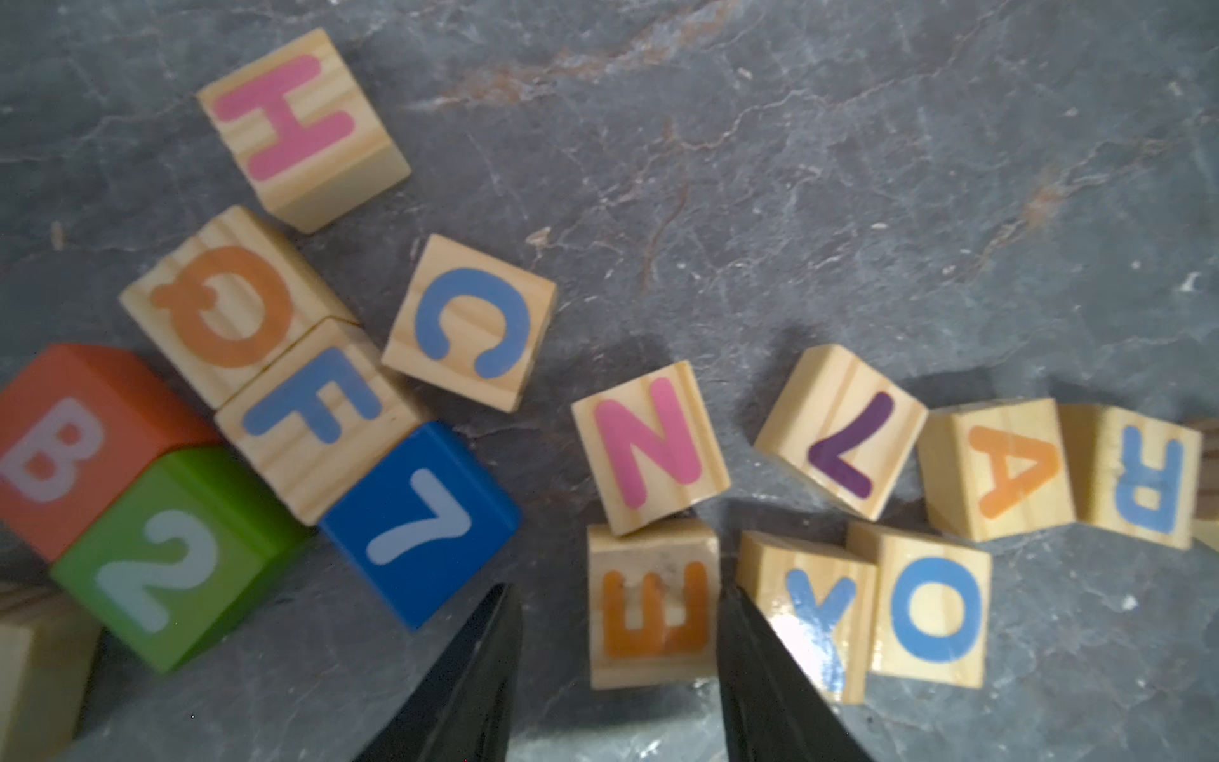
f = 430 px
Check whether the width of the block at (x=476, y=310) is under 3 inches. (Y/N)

Y

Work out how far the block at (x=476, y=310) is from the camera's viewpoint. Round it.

roughly 4 inches

